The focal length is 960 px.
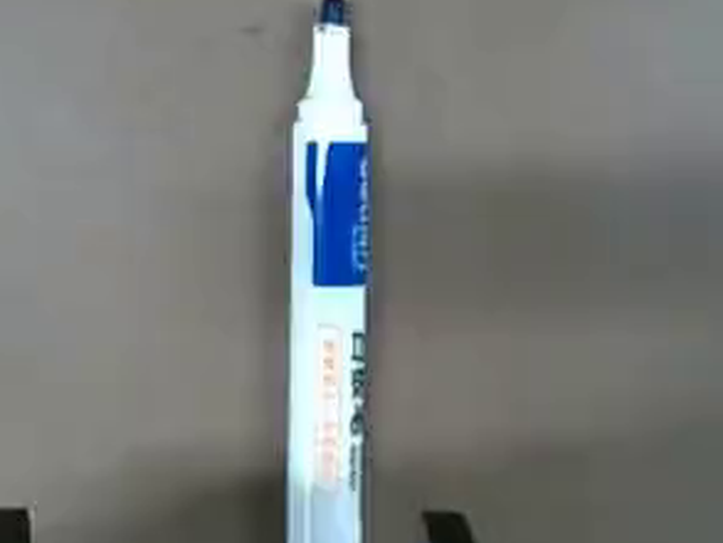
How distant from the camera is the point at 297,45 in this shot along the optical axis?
0.19 metres

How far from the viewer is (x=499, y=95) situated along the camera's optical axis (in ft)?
0.65

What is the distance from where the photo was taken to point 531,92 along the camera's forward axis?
0.649ft

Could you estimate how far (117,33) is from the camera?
19.1 cm

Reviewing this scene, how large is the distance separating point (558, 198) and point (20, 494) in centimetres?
12.8

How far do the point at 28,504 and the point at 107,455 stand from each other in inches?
0.78

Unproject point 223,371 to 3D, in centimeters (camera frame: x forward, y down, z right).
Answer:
(19.7, 2.1, -2.9)

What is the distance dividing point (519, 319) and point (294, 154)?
5.7 cm

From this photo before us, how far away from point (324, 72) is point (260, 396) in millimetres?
67

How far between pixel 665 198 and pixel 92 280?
119mm

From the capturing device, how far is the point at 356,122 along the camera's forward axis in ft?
0.61

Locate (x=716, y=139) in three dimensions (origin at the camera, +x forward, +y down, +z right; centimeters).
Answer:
(20.1, -2.7, 7.2)

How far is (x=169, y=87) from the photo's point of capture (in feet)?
0.63

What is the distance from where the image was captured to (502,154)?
198 millimetres

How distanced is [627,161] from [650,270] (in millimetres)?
23

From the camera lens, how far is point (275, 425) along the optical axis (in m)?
0.20

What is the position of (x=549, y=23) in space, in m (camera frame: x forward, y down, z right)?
(0.197, -0.051, 0.038)

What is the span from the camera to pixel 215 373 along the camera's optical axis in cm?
19.7
